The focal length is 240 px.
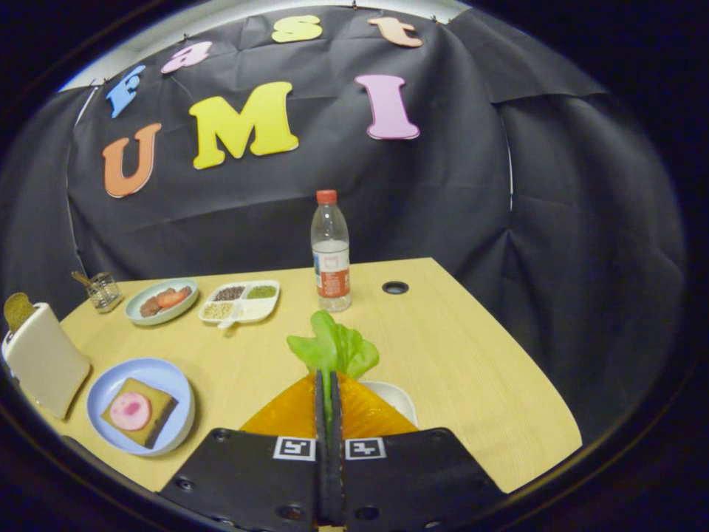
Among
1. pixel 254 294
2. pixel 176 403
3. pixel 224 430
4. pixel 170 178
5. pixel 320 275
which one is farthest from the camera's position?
pixel 170 178

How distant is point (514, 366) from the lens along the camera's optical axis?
0.244m

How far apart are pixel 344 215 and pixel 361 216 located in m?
0.052

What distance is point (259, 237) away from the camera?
69.4cm

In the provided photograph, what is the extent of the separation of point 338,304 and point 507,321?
0.723 metres

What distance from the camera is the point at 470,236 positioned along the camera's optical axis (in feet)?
2.491

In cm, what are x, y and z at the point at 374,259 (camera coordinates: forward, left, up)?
(77.9, -6.7, 2.4)

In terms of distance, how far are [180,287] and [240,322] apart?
0.915 feet

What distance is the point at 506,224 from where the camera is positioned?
723 millimetres

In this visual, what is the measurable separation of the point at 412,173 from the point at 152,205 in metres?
0.894

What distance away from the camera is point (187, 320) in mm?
384

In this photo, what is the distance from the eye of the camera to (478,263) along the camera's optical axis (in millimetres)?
798

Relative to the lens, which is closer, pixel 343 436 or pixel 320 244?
pixel 343 436

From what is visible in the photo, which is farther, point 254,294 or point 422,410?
point 254,294

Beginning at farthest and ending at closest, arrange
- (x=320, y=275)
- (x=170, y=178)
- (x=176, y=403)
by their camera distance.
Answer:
(x=170, y=178), (x=320, y=275), (x=176, y=403)

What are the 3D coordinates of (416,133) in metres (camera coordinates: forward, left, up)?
(0.616, -0.203, 0.476)

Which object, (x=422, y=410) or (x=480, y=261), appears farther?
(x=480, y=261)

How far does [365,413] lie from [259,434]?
0.050 meters

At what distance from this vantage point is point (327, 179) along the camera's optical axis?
2.156ft

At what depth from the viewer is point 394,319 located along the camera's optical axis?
0.392 m

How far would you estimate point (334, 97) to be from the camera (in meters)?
0.550

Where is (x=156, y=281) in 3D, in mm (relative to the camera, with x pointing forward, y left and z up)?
(605, 676, -56)

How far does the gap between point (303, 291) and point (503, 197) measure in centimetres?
74.9
